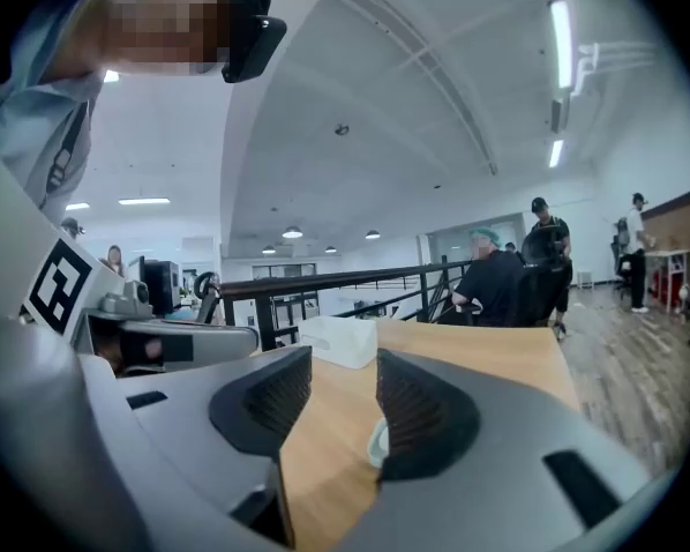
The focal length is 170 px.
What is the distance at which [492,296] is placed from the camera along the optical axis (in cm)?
85.4

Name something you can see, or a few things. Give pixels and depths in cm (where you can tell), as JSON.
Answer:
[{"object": "box", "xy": [338, 341], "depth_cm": 44.2}, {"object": "black railing", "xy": [353, 283]}, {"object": "dish", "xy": [375, 441]}]

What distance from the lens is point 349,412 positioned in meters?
0.265

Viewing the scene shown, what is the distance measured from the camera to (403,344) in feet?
1.674

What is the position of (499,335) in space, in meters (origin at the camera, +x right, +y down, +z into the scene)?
(0.457, 0.182, 0.408)

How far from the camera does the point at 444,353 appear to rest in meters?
0.404

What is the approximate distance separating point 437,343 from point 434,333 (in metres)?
0.086

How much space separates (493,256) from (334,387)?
1.157 metres

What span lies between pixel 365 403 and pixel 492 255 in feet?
3.768

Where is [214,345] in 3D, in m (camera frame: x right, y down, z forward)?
(-0.096, 0.052, 0.106)

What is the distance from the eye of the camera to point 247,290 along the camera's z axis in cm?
59.2

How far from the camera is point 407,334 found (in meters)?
0.586

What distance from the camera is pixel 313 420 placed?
0.818ft

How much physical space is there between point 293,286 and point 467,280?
3.357ft

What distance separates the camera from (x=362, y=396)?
30.6 cm

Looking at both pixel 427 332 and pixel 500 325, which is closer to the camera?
pixel 427 332
